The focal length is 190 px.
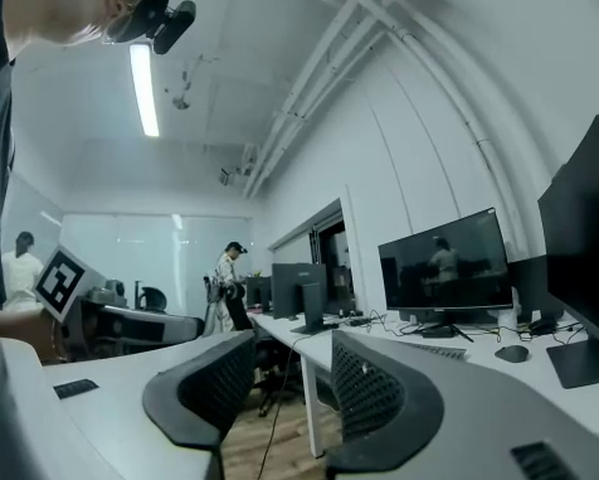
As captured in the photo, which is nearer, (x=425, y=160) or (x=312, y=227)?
(x=425, y=160)

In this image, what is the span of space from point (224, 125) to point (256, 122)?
1.802 feet

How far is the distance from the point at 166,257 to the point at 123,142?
2590 millimetres

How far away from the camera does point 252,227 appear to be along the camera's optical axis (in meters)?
3.62

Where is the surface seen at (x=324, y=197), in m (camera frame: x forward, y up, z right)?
(1.946, 0.445, 0.258)

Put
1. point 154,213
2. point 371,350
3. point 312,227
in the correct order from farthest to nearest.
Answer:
point 154,213 > point 312,227 > point 371,350

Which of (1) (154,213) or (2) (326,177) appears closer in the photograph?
(2) (326,177)

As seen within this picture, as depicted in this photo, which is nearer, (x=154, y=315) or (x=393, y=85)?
(x=154, y=315)

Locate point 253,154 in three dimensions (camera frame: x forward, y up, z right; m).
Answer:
(2.885, 1.402, -0.738)

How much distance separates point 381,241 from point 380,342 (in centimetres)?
133.4

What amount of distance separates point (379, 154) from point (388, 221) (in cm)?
51.3

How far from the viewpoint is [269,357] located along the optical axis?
1.45m

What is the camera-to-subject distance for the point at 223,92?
7.136 ft

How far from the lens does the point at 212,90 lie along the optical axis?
82.83 inches

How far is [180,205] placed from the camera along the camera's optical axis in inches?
121.84

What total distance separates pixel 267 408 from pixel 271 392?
0.551 feet

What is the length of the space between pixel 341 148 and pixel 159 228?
321.1 centimetres

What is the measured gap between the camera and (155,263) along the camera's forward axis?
2.75 metres

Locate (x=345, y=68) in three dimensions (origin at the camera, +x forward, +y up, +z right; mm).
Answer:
(1345, 1532, 434)

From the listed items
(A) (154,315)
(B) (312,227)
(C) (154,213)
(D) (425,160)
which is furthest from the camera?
(C) (154,213)

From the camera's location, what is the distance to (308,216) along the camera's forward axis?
2218mm

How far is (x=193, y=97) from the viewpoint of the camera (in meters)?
2.16

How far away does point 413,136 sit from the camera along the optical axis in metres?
1.04
